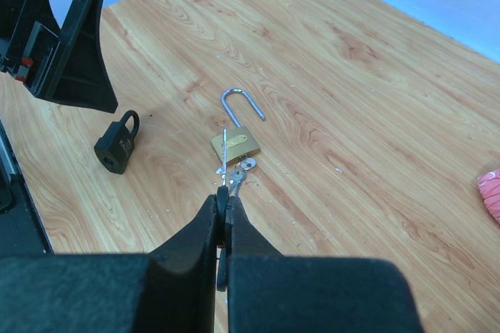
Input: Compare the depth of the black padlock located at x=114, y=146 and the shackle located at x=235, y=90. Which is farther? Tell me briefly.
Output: It's the shackle.
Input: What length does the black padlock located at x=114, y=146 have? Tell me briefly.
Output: 0.086 m.
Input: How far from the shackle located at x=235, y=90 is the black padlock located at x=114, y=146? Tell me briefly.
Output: That's roughly 0.207 m.
